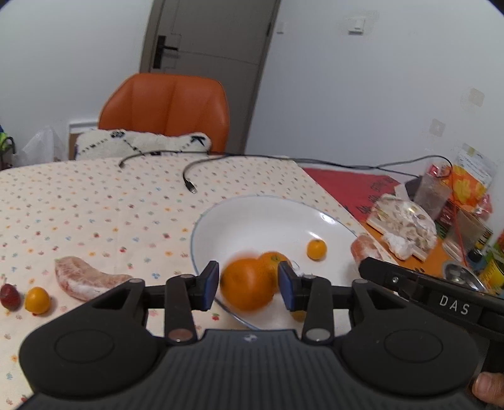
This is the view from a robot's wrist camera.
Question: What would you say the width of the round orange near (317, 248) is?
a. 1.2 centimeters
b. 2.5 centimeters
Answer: b

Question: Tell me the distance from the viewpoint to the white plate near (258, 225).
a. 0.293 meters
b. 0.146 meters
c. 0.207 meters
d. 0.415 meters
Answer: a

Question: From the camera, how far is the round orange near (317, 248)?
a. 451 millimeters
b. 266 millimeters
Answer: b

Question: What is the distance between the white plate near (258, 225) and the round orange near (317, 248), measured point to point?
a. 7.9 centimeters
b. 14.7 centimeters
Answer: a

